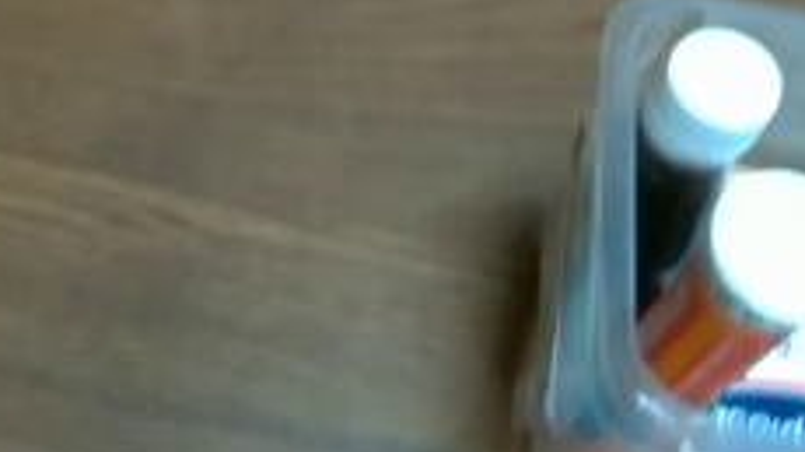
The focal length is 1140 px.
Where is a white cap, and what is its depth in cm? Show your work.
Pixel: (719, 82)
Edges: (660, 148), (761, 46)
Size in the image = sqrt((761 - 660)^2 + (148 - 46)^2) = 144 px
Actual size ≈ 3.6 cm
Depth = focal length * actual size / size in the image = 1140 * 3.6 / 144 = 28.5 cm
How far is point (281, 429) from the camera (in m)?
0.35
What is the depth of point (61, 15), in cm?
41.5
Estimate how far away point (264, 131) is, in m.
0.40
